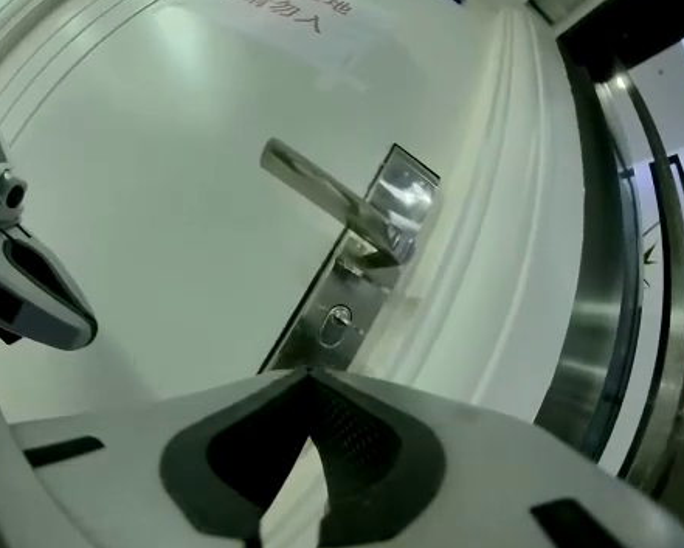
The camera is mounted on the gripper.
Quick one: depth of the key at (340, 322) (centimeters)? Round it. roughly 21 cm
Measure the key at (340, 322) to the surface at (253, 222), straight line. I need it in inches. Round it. roughly 5 in
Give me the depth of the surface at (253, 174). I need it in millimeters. roughly 205 mm
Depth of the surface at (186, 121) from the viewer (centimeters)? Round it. roughly 18 cm
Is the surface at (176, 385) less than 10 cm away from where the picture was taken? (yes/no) no
